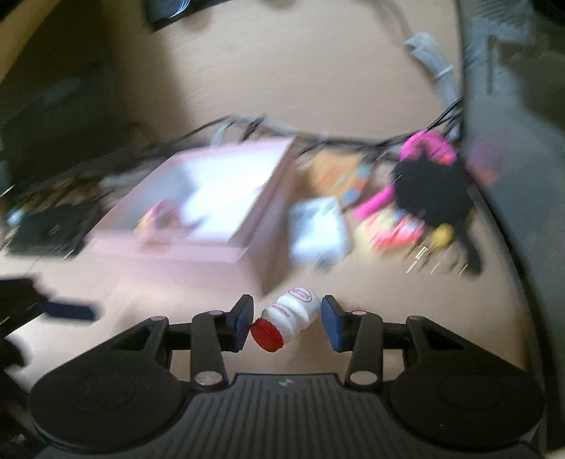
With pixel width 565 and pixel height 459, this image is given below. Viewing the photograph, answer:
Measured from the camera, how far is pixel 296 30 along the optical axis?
0.301 metres

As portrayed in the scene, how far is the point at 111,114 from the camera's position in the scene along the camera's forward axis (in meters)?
0.329

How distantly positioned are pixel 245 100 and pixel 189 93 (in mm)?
115

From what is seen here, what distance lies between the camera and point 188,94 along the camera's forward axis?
16.09 inches

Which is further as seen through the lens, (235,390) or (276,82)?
(276,82)

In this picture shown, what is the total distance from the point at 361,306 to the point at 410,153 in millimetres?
193

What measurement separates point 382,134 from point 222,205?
0.264 m

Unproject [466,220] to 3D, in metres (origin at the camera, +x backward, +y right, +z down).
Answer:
(-0.201, 0.167, -0.015)

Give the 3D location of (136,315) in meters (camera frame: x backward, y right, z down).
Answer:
(-0.220, -0.144, 0.076)

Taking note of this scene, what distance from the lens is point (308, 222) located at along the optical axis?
257mm

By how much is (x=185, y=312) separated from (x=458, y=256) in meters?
0.252

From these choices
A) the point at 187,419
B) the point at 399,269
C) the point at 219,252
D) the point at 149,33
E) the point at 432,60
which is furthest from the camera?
the point at 149,33

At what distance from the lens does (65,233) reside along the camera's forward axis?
1.101 ft

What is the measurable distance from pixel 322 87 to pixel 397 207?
23.3cm

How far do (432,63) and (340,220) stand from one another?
0.256m

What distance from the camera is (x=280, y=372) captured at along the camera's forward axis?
6.34 inches

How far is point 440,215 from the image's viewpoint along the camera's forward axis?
209 mm

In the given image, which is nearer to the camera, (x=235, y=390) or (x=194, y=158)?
(x=235, y=390)

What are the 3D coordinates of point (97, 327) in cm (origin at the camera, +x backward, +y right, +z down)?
(-21.2, -19.4, 9.4)

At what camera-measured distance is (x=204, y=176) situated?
37.5cm

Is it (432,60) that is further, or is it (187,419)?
(432,60)

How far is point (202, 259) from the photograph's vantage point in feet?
0.614

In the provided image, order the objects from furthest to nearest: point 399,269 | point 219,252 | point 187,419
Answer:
point 399,269 → point 219,252 → point 187,419
